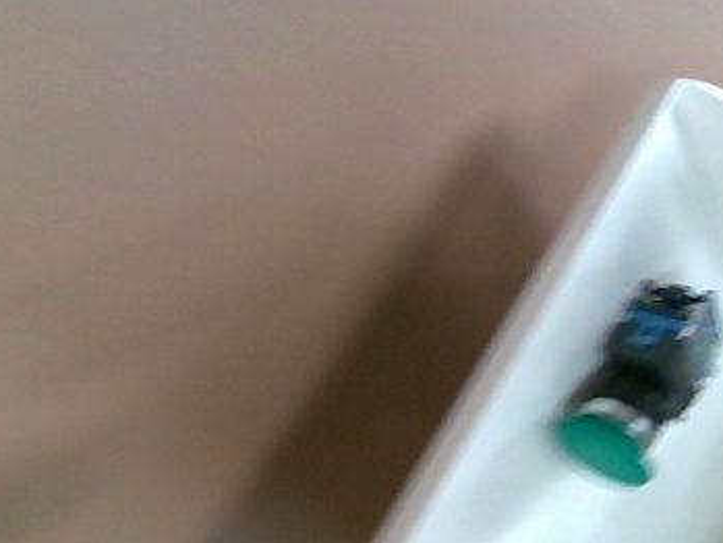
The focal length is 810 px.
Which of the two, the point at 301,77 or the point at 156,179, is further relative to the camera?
the point at 301,77

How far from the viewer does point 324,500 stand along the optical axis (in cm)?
34.7

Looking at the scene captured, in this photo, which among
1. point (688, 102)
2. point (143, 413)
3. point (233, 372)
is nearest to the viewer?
point (143, 413)

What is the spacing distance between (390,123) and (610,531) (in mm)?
204

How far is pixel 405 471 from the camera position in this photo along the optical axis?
380 millimetres

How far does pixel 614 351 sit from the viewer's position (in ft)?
1.070

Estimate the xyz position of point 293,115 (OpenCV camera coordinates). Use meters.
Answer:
(-0.025, -0.056, 0.288)

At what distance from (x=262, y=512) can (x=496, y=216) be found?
0.171 m

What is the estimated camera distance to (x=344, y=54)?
0.298m

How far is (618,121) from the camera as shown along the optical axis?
42.8cm

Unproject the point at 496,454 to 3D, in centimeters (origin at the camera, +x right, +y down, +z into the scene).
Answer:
(5.0, 6.8, 29.9)

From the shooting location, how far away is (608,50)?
40.8cm

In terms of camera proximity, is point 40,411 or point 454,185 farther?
point 454,185

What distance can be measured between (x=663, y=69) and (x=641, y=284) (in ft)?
0.534

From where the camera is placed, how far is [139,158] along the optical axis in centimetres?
25.3

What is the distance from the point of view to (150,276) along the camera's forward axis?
0.266 m

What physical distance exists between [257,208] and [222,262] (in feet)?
0.076

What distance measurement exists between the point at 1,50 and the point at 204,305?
106 mm

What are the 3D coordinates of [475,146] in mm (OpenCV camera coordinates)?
(50, -55, 358)

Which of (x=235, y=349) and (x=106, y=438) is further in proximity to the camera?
(x=235, y=349)

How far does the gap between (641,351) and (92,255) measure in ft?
0.692

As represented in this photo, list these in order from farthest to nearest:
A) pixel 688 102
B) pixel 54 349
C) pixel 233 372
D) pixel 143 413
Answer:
pixel 688 102
pixel 233 372
pixel 143 413
pixel 54 349

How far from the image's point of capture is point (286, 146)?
290 mm
